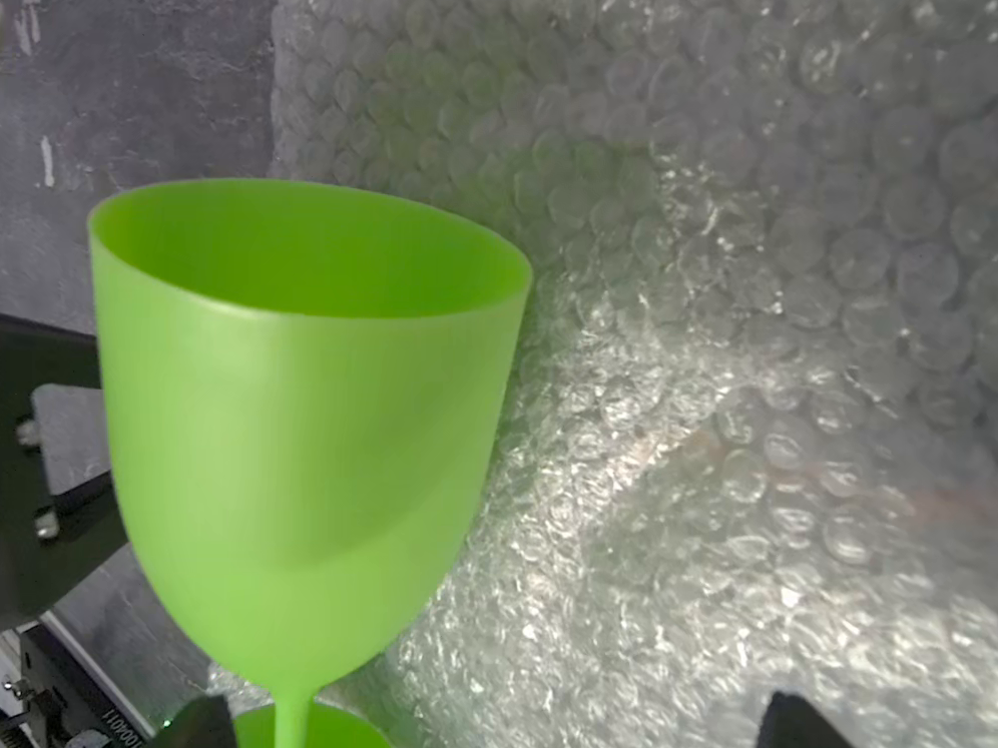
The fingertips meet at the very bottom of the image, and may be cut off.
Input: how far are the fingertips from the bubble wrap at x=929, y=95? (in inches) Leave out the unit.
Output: 4.6
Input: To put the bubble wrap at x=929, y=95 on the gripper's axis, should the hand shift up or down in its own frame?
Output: up
